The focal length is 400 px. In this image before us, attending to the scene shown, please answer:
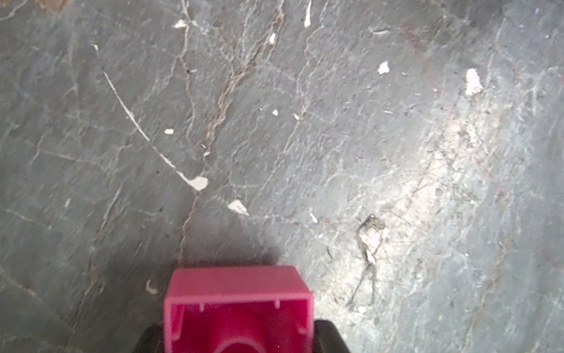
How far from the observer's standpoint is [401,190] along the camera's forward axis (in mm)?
119

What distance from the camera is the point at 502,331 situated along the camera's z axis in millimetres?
129

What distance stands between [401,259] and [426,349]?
0.02 metres

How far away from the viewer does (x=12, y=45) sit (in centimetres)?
9.3

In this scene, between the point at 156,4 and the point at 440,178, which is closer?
the point at 156,4

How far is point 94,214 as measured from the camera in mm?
101

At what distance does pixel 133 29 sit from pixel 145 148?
0.03m

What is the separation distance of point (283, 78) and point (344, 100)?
0.059 ft

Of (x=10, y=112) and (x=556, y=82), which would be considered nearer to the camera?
(x=10, y=112)

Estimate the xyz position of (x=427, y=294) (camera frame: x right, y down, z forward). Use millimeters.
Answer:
(39, 30, 123)

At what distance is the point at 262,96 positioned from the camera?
0.355 ft

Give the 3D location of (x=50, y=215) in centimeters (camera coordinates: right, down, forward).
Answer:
(-5.9, 0.9, 9.9)

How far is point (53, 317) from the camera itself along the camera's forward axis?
101mm

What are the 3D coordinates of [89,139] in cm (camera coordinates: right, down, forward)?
(-5.0, -0.9, 9.9)

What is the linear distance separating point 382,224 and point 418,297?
0.071 ft

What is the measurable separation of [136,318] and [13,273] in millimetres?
33

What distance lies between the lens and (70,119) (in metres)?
0.10

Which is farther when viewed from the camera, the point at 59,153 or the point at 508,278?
the point at 508,278

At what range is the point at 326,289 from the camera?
116 millimetres

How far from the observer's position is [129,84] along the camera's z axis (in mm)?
100
